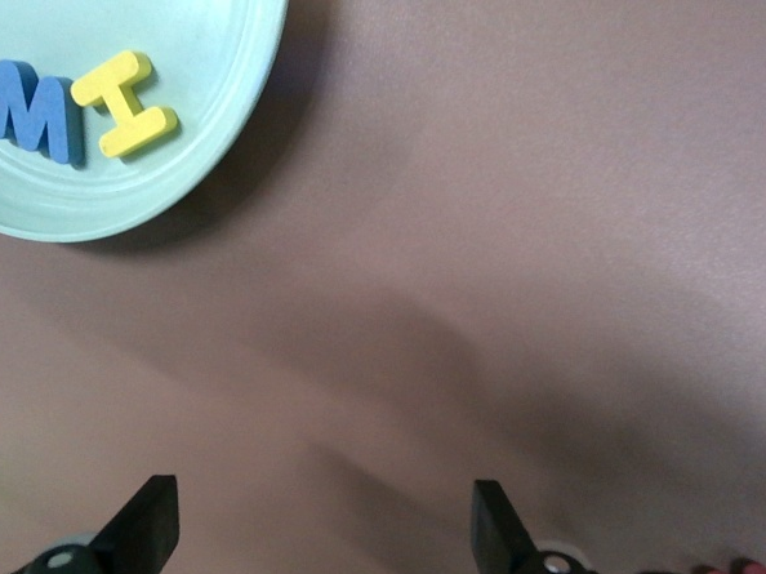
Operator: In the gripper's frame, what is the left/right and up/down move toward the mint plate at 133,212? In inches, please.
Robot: left by 2.8 / up by 3.9
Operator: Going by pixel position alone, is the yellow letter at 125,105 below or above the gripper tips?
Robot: above
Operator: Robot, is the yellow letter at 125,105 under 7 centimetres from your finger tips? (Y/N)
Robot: N
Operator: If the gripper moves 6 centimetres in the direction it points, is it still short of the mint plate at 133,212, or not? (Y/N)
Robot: N
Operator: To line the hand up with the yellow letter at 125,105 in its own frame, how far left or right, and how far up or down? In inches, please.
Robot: left by 2.9 / up by 5.4
